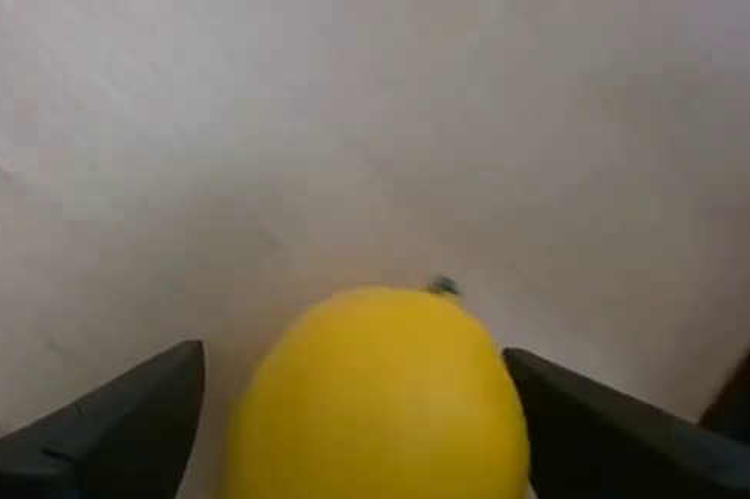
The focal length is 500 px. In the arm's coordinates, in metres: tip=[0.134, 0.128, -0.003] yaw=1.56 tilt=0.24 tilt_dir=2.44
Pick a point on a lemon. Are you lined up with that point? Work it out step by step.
Lemon: at (377, 421)
Where the gripper would land: (358, 362)
Error right in the image ≈ -0.007 m, after correcting for the viewing angle (in raw pixels, the point is right of the landing spot)
Error up in the image ≈ 0.003 m
Image right, in the arm's axes = (cos(yaw), sin(yaw)) = (cos(1.56), sin(1.56)) = (0.011, 1.000)
Image up, in the arm's axes = (-sin(yaw), cos(yaw)) = (-1.000, 0.011)
Move = error right · image right + error up · image up = -0.007 · (0.011, 1.000) + 0.003 · (-1.000, 0.011) = (-0.003, -0.007) m
New position = tip + move = (0.134, 0.128) + (-0.003, -0.007) = (0.131, 0.121) m
Distance to move = √((-0.003)² + (-0.007)²) = 0.008 m
Lined up (within 0.02 m)? 0.008 < 0.02, so yes
